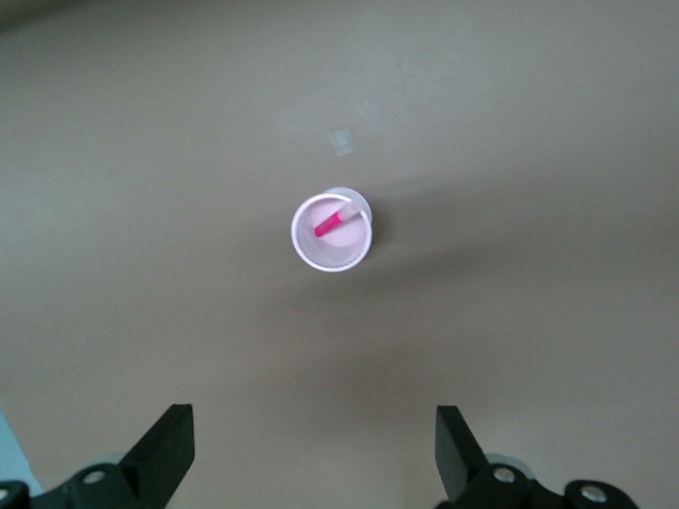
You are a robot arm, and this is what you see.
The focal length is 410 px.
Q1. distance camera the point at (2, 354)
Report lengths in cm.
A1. ~67.3 cm

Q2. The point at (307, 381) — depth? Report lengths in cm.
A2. ~62.7 cm

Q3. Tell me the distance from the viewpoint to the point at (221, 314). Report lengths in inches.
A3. ~24.0 in

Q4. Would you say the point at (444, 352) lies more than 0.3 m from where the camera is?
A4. yes

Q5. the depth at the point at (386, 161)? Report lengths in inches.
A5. ~20.7 in

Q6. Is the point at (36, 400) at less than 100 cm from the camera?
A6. yes

